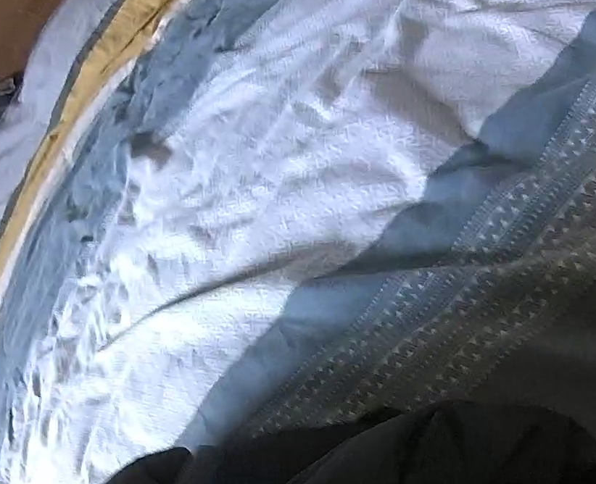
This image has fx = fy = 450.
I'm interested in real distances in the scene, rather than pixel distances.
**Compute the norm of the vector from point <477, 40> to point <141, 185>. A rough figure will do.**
14 inches

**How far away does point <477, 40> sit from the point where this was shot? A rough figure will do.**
10 inches

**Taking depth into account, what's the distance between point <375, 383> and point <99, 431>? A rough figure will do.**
12 inches

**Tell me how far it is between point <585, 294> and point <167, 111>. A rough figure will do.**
19 inches

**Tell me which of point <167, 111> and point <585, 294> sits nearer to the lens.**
Point <585, 294>

